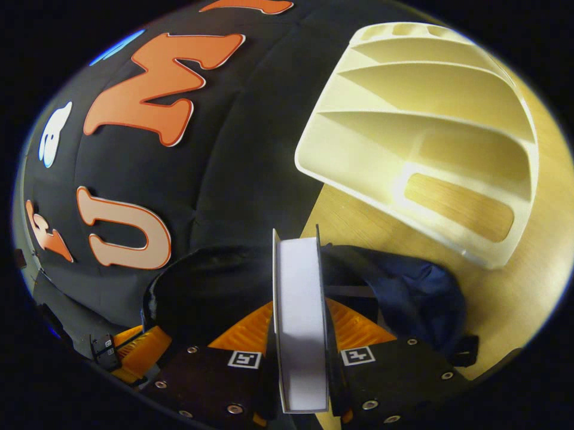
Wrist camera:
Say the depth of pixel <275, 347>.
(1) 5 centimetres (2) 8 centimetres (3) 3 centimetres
2
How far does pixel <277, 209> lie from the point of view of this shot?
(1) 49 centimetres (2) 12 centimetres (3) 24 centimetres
1
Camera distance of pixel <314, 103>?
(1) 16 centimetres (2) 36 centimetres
2
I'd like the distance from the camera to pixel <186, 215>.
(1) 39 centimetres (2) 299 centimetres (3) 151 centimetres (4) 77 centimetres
1
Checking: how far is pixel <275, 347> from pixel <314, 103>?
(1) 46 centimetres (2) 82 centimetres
1
